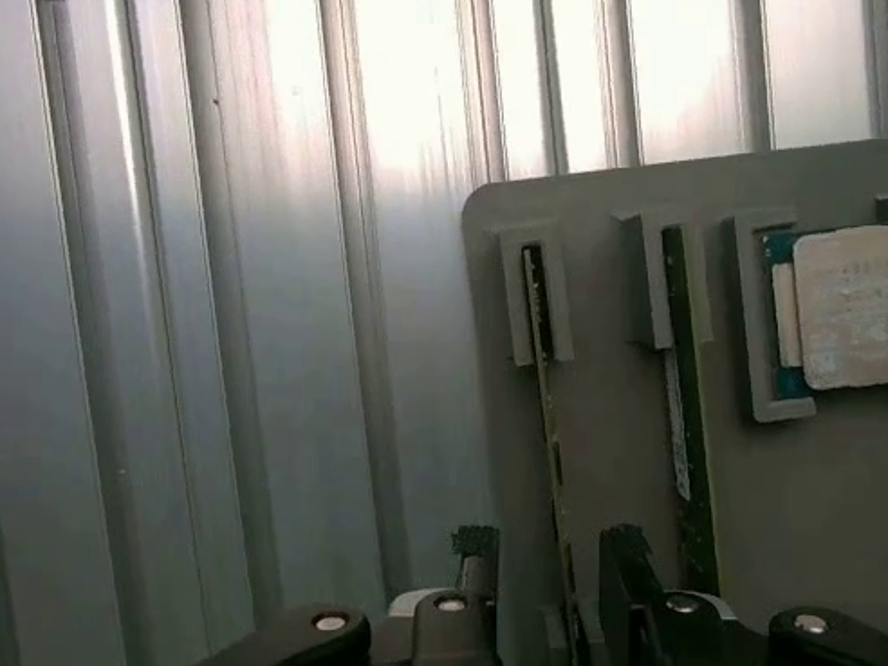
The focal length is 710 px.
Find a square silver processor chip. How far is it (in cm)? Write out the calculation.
Position in the image: (861, 277)
Opposite edges: (856, 227), (875, 383)
Size in the image = sqrt((875 - 856)^2 + (383 - 227)^2) = 157 px
Real size ≈ 4.3 cm
Distance from the camera = focal length * real size / size in the image = 710 * 4.3 / 157 = 19.4 cm
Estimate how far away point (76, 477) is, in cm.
20.7
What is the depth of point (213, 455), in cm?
20.9
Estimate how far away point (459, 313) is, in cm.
20.8
